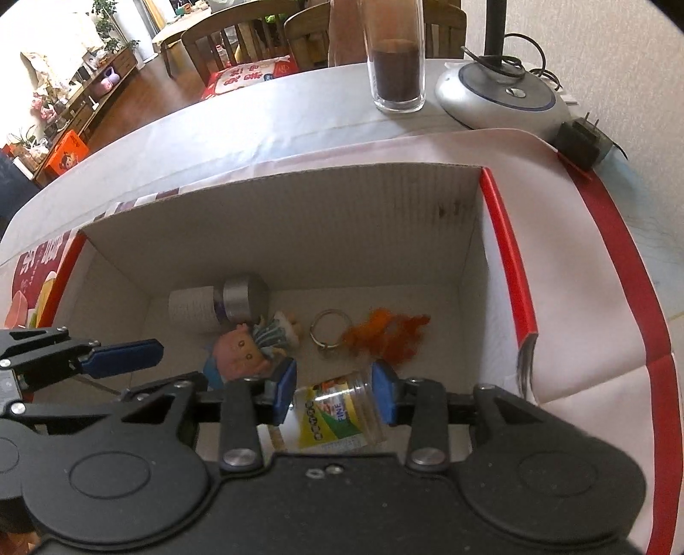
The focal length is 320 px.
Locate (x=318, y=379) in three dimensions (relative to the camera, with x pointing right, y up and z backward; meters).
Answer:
(-0.012, -0.058, -0.208)

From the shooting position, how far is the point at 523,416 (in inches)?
2.75

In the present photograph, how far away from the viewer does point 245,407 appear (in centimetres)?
7.6

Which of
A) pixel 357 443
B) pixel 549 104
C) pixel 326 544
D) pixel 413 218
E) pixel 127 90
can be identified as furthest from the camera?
pixel 127 90

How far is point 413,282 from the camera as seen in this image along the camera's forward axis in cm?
22.1

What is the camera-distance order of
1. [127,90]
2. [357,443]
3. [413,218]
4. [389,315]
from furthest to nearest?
[127,90], [389,315], [413,218], [357,443]

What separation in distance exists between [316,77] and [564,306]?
1.411 feet

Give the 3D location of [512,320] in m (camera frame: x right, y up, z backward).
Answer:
(0.065, -0.011, -0.105)

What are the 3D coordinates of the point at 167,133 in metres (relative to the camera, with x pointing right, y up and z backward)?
(-0.263, 0.249, -0.404)

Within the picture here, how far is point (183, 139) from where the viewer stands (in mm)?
382

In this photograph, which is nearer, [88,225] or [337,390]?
[337,390]

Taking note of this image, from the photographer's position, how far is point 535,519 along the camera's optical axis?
35 mm

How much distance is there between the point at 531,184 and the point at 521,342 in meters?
0.228

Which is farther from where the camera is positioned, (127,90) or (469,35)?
(127,90)

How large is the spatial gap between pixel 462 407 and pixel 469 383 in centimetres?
10.7

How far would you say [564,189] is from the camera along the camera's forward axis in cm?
24.2

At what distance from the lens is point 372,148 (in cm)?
30.1

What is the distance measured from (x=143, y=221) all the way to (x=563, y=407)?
1.016 ft

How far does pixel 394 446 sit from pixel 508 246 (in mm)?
136

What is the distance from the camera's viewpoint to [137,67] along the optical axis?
2.798 m

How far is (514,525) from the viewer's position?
0.114 ft

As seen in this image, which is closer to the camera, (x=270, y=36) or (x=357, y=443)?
(x=357, y=443)

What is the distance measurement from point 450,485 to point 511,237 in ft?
0.327
